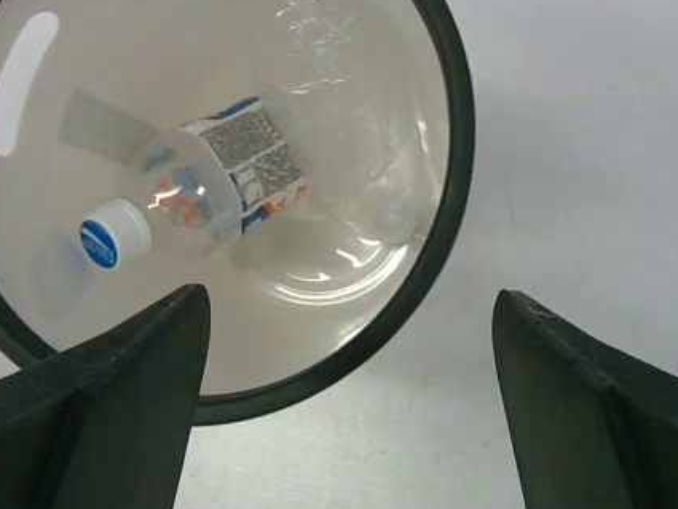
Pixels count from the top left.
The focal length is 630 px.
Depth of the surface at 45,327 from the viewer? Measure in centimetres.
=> About 25.0 centimetres from the camera.
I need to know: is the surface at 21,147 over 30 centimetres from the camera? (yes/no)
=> No.
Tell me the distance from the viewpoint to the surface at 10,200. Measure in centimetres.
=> Roughly 25.4 centimetres.
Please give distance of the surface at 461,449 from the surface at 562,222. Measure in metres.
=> Best guess: 0.170 metres.
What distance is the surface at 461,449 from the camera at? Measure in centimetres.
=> Approximately 43.5 centimetres.
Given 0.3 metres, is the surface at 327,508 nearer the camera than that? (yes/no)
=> No.
